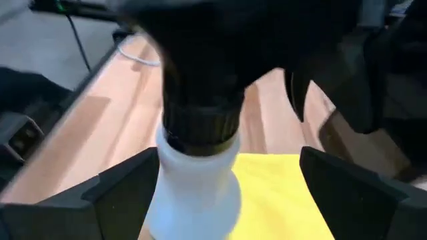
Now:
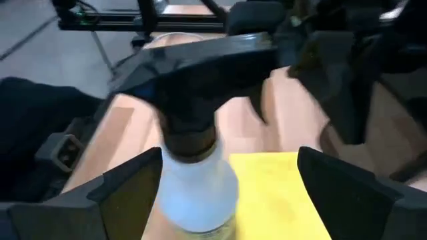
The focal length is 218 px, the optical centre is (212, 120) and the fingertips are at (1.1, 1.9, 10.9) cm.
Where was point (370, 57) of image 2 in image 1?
[390, 42]
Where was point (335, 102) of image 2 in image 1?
[351, 85]
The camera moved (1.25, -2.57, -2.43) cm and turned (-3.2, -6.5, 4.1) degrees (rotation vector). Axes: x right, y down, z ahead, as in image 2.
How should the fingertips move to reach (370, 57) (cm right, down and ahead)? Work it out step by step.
Match in image 1: (390, 42)
Lens distortion: small
Without the rotation = (390, 42) rotated by (3.2, 6.5, -4.1) degrees = (433, 3)
Parallax in x = 433 - 370 = 63 px
Pixels from centre = 433 - 212 = 221 px
Depth = (focal length · move right - pixels from centre · move ahead) / parallax = (218 · 1.25 - 221 · (-2.43)) / 63 = (272.5 - (-537.03)) / 63 = 809.53 / 63 = 12.8 cm
Right of the camera ≈ 9.5 cm
Down from the camera ≈ -3.8 cm
Offset = (right, down, depth) - fingertips = (9.5, -3.8, 12.8) - (1.1, 1.9, 10.9) = (8.4, -5.7, 1.9) cm
Between the fingers? no
